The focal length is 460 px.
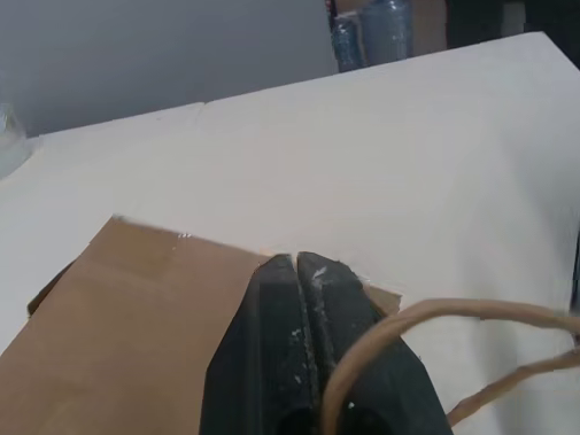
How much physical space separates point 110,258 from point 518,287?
19.0 cm

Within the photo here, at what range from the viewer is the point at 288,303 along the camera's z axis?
0.232 feet

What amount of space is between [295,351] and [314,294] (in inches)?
0.48

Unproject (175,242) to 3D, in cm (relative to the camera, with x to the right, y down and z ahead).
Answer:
(-3.9, 0.9, 15.1)

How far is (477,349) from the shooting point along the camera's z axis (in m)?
0.206

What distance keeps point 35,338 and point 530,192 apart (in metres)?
0.274

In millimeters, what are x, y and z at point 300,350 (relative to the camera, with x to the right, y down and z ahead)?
(1, 19, 64)

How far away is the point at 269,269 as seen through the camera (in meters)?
0.080

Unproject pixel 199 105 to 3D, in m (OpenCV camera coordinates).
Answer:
(-0.116, -0.144, 0.574)

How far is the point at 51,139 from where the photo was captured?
2.079ft

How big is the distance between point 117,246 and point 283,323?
10.2cm

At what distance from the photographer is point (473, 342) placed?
20.9 centimetres

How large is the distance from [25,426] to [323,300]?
0.301 ft

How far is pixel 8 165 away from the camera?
572mm

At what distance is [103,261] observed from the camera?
147mm

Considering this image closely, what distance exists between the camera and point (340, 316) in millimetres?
68

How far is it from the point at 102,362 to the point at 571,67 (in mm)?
428

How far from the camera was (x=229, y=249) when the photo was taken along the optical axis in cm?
14.7
